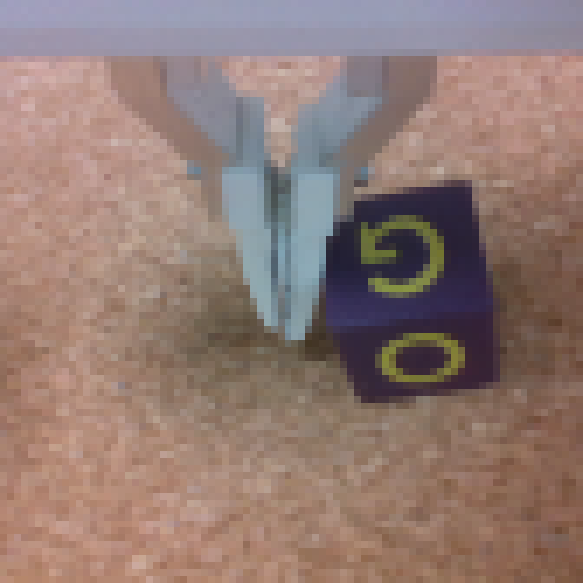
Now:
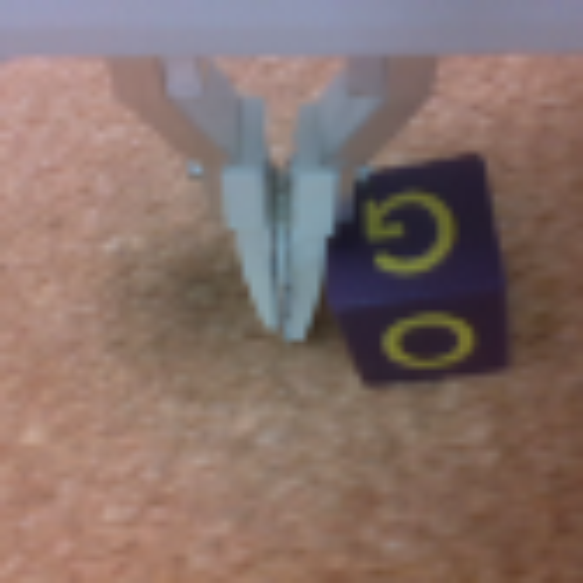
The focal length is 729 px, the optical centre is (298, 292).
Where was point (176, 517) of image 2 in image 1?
[551, 441]
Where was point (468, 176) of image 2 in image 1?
moved
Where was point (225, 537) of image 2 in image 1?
out of view
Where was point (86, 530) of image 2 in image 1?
[449, 442]
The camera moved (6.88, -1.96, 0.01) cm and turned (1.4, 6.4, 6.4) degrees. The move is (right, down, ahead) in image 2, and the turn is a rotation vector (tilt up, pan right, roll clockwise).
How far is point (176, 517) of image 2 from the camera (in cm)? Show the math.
Match in image 1: (551, 441)
Lens distortion: small
Without the rotation = (551, 441) rotated by (-1.4, -6.4, -6.4) degrees = (479, 431)
Parallax in x = 479 - 176 = 303 px
Pixels from centre = 479 - 298 = 181 px
Depth = (focal length × move right - pixels from centre × move ahead) / parallax = (729 × 6.88 - 181 × 0.01) / 303 = (5015.52 - 1.81) / 303 = 5013.71 / 303 = 16.5 cm
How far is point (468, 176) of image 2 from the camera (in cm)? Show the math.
Match in image 1: it moved, so can't triangulate
Depth ≈ 14.7 cm
